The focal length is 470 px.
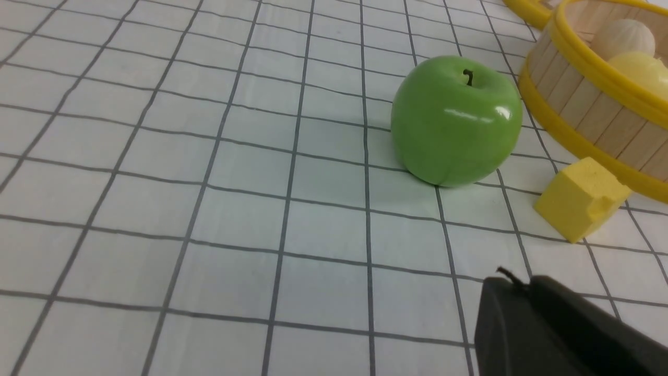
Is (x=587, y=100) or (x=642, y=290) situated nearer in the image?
(x=642, y=290)

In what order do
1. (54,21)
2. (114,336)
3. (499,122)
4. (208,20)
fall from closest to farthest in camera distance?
(114,336)
(499,122)
(54,21)
(208,20)

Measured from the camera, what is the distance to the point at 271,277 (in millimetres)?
234

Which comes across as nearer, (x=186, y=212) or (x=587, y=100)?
(x=186, y=212)

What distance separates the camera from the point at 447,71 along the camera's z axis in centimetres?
27.4

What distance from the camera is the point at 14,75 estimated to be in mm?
297

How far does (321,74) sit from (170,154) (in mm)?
145

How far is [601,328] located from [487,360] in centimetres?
2.6

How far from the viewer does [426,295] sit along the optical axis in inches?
9.69

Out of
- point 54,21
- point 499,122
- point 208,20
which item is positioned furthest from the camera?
point 208,20

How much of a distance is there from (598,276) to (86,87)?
0.34 metres

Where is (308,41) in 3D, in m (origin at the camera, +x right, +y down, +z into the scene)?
(-0.024, -0.130, 0.403)

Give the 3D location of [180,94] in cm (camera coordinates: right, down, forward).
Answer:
(-10.5, -6.7, 31.9)

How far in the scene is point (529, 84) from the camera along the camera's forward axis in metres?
0.40

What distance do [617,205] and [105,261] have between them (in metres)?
0.29

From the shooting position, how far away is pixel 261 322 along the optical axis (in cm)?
21.7

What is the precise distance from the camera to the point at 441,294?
0.25 meters

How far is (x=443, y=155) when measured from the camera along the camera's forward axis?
27.8 centimetres

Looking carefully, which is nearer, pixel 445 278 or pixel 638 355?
pixel 638 355

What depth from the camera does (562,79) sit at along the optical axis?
14.41 inches

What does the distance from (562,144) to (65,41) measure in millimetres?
377

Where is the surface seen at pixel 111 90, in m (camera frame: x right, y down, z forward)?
(-0.145, -0.067, 0.306)

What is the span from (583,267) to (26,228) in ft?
1.00
